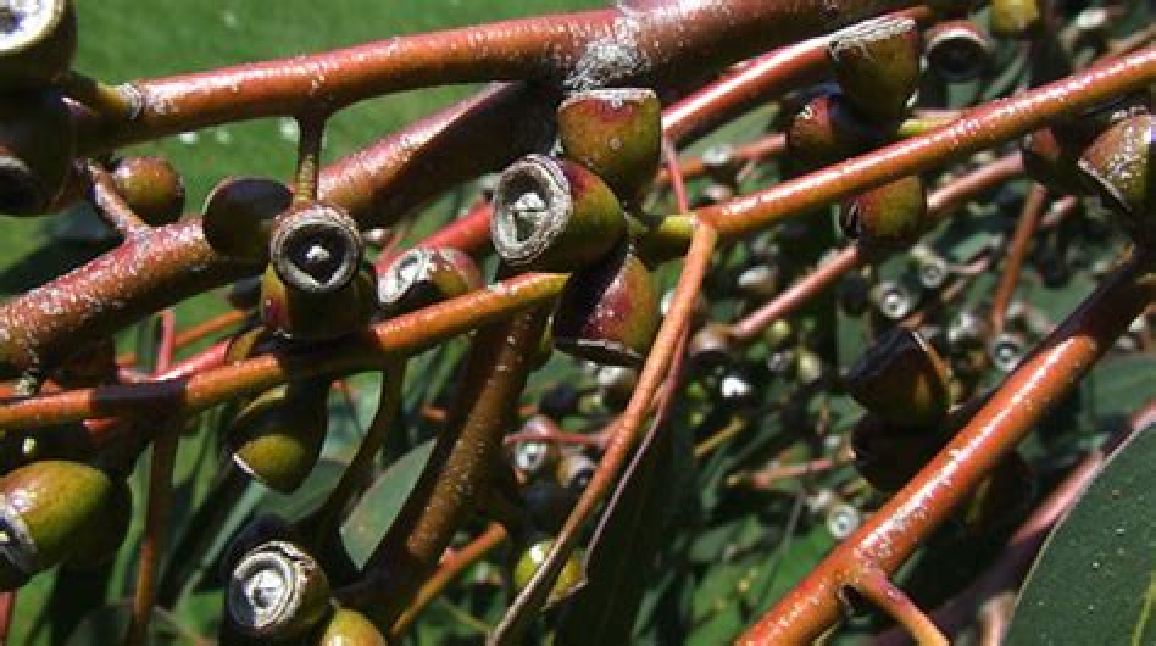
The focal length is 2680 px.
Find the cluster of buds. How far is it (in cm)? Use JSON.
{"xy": [588, 223], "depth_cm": 21.8}
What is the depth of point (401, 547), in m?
0.25
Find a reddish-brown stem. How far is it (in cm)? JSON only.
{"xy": [454, 466], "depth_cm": 24.8}
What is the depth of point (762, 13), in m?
0.25
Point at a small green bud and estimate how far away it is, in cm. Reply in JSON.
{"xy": [615, 137], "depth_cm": 22.5}
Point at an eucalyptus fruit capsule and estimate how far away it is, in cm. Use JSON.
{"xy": [554, 215], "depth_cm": 21.4}
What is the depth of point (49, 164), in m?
0.21
